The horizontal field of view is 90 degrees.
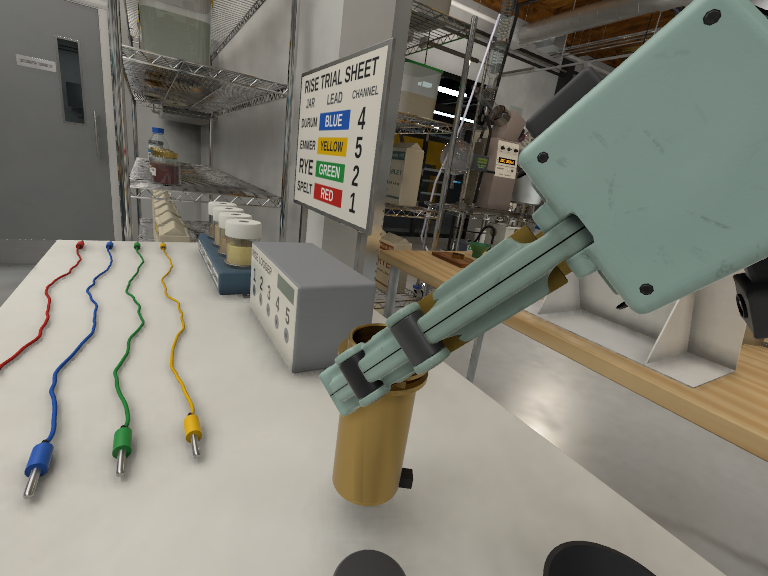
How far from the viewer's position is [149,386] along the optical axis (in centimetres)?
46.5

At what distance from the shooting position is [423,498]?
1.181ft

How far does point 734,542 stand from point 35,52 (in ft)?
15.956

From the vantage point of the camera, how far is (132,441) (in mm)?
378

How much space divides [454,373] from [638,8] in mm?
6288

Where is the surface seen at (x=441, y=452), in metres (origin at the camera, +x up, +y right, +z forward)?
(-0.182, 0.064, 0.424)

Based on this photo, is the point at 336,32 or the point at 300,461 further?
the point at 336,32

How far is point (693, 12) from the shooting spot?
118 mm

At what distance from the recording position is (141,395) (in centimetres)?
44.7

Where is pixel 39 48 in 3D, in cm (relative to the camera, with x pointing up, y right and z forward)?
(174.3, -250.8, 278.3)

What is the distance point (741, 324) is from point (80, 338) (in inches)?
43.60

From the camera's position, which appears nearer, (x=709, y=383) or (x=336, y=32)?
(x=709, y=383)

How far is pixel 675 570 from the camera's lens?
1.062ft

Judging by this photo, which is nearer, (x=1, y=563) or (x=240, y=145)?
(x=1, y=563)

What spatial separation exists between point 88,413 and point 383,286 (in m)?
1.417

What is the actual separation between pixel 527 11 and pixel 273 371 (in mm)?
8657

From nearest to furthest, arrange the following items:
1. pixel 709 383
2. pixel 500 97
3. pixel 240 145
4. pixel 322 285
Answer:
pixel 322 285 → pixel 709 383 → pixel 240 145 → pixel 500 97

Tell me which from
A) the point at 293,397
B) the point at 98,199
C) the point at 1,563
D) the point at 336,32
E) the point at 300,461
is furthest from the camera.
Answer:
the point at 98,199

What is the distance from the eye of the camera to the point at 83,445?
0.365m

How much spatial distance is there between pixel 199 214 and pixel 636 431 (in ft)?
12.763

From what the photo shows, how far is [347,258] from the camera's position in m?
1.208

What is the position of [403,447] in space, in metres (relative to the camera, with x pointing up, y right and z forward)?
(-0.124, 0.015, 0.298)

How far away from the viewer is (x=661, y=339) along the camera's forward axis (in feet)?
2.409
